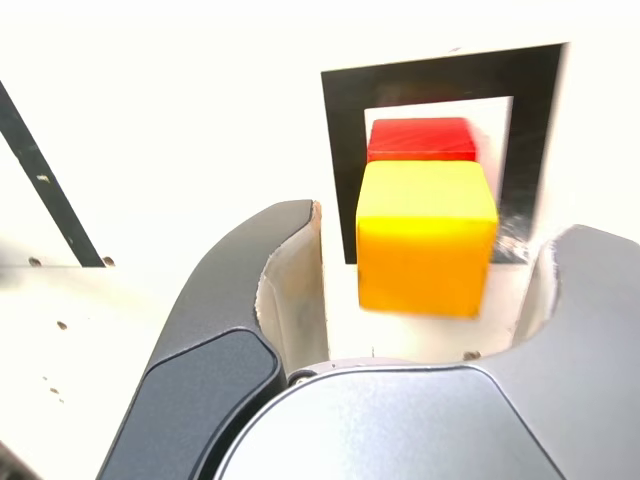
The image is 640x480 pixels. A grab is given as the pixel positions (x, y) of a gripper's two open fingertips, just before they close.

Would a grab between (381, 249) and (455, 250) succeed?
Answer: No

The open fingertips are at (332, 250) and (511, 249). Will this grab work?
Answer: Yes

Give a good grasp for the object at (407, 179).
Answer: [[333, 213], [511, 221]]

